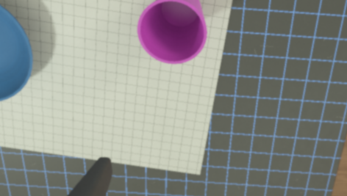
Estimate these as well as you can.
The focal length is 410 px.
Along the viewing direction, how far away is the point at (312,188)?
Options: 57.6 cm | 108.0 cm | 202.6 cm | 30.7 cm
Answer:
57.6 cm
How far would I have to move to get from the point at (118,94) to the cup at (172,27) in a straight line?
Options: 20.7 cm | 4.0 cm | 12.0 cm | 7.0 cm
Answer:
12.0 cm
Need depth of the cup at (172,27) from the camera.
Options: 27.9 cm | 131.5 cm | 46.8 cm | 78.5 cm
Answer:
46.8 cm
Tell me how far into the scene the point at (239,147) sits, measured from the camera.
Options: 197.7 cm | 104.7 cm | 29.4 cm | 55.4 cm
Answer:
55.4 cm
Estimate how far from the lens the point at (309,120) is.
Options: 52.2 cm | 79.0 cm | 119.6 cm
Answer:
52.2 cm
100 cm — is the point at (118,94) closer than that to the camera?
Options: No | Yes
Answer:
Yes
Quick sanity check: the point at (174,119) more than 22 cm out from the camera?
Options: No | Yes
Answer:
Yes
